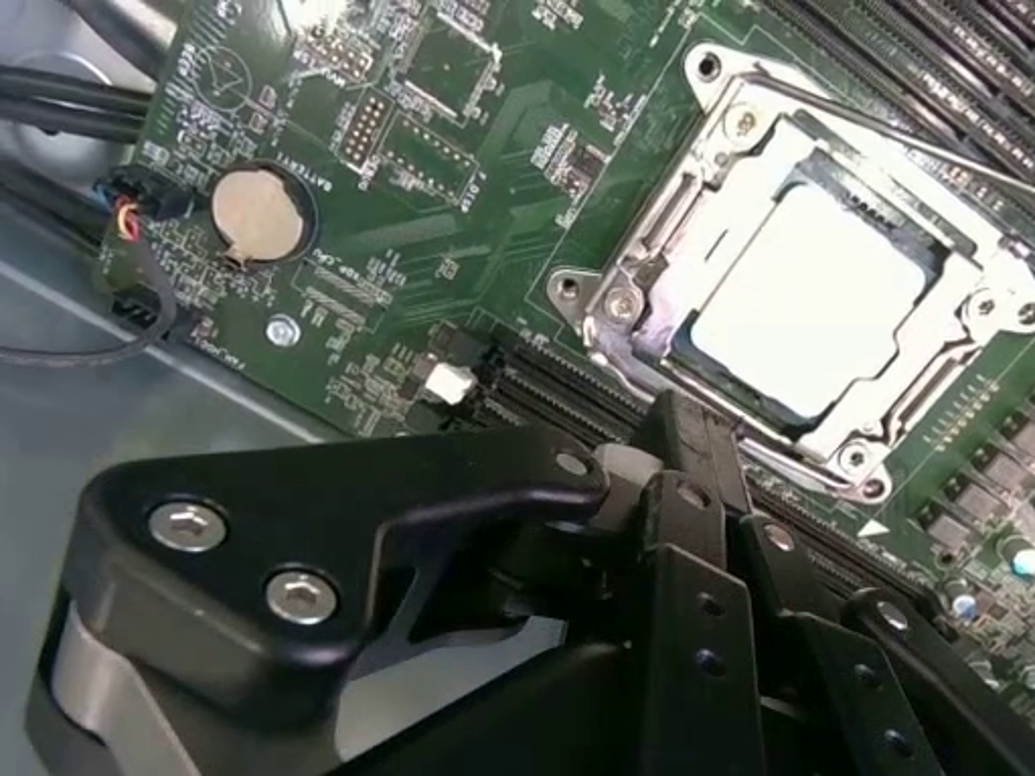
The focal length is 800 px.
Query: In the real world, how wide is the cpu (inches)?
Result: ~1.7 inches
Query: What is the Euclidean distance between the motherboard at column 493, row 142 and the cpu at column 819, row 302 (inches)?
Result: ~3.2 inches
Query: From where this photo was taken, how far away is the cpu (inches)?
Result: ~7.2 inches
